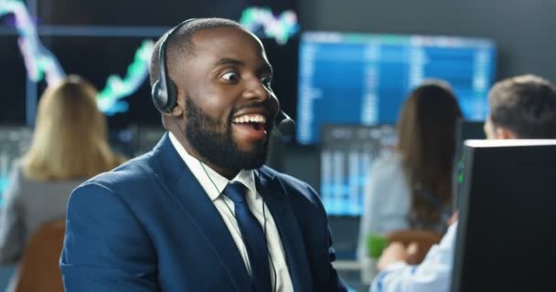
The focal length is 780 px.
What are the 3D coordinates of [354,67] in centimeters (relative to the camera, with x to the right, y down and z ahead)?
(40, -41, 410)

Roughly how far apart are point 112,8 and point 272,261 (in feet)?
10.1

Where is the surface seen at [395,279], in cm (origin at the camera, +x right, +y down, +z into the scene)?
(27, 31, 179)

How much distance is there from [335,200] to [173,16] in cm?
137

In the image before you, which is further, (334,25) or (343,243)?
(334,25)

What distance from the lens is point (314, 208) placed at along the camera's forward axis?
1.33m

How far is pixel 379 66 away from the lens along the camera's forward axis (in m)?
4.11

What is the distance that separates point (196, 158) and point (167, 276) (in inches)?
8.1

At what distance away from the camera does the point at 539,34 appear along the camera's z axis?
169 inches

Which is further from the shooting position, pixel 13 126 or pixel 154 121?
pixel 154 121

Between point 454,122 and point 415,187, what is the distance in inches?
11.5

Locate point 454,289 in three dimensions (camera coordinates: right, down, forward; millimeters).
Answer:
(210, 172, 927)

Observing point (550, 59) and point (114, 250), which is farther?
point (550, 59)

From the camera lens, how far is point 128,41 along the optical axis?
407cm

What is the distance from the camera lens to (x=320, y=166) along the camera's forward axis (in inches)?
134

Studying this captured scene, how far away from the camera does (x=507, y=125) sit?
1.73m

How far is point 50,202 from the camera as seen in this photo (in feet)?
8.43

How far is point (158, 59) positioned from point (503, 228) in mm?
620

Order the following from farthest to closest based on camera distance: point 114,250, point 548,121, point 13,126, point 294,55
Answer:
point 294,55 → point 13,126 → point 548,121 → point 114,250

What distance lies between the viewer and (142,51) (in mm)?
4078

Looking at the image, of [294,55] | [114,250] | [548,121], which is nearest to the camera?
[114,250]

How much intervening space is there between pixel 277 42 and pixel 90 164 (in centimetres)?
165

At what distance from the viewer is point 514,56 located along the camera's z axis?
427 centimetres
